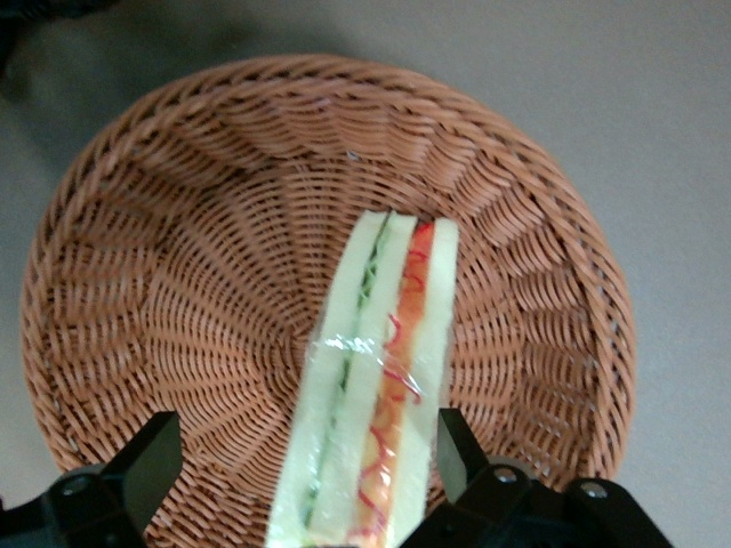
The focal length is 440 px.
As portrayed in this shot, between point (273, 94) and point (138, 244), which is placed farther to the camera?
point (138, 244)

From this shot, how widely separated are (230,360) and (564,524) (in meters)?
0.200

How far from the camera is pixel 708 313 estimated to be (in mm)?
235

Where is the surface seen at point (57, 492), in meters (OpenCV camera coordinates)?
(-0.072, 0.049, 0.102)

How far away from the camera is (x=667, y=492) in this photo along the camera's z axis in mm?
261

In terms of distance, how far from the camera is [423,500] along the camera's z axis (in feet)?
0.484

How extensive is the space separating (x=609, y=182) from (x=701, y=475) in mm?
180

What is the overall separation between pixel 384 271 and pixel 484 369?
0.088 meters

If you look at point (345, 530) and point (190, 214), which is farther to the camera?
point (190, 214)

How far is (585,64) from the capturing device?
0.706ft

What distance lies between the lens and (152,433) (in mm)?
133

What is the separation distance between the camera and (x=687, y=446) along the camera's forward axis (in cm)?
25.3

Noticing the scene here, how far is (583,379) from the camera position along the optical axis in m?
0.201

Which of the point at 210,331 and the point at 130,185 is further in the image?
the point at 210,331

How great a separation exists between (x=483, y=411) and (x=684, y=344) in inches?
4.54

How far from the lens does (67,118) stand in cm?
25.1

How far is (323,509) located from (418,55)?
20.8 cm

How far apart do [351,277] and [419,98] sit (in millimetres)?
77

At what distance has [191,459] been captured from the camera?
273 millimetres

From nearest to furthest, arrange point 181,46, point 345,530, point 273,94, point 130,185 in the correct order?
point 345,530 → point 273,94 → point 130,185 → point 181,46

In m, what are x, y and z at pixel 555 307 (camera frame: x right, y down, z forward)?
(0.087, 0.013, 0.207)

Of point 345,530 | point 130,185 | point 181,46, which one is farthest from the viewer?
point 181,46

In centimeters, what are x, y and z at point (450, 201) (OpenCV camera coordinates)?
(4.2, -4.0, 22.5)
